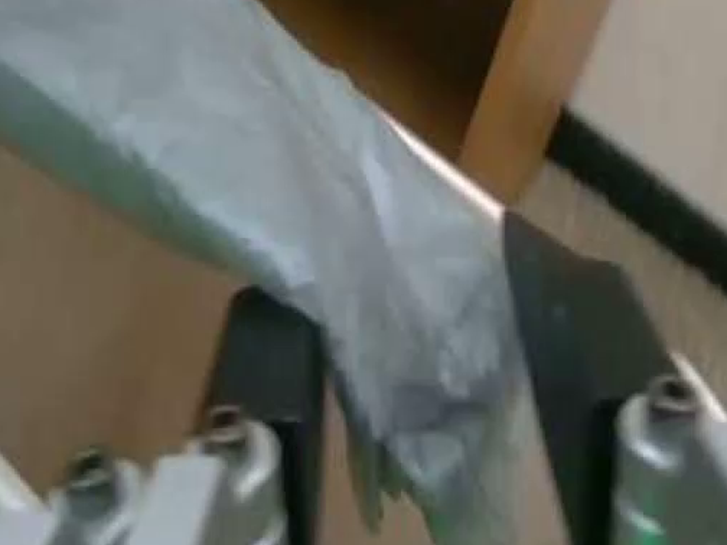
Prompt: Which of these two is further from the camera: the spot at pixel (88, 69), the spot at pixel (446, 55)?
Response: the spot at pixel (446, 55)

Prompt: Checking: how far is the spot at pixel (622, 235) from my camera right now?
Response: 75.2 cm

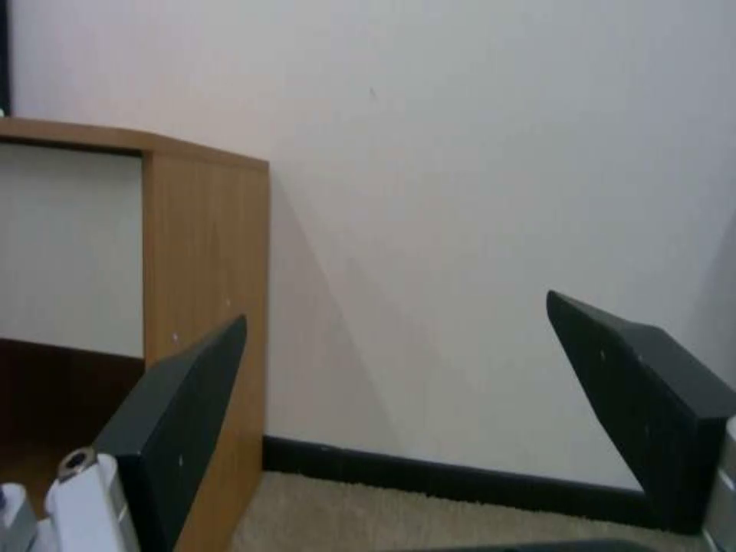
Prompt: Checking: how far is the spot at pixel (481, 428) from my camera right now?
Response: 69.2 cm

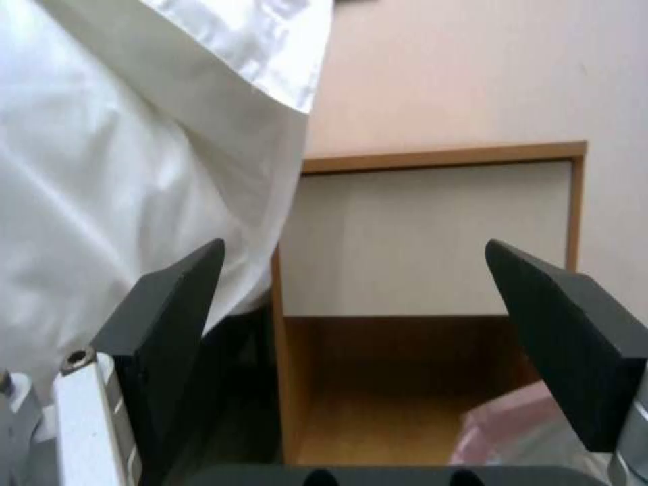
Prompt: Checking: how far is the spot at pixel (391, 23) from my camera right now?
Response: 68.7 cm

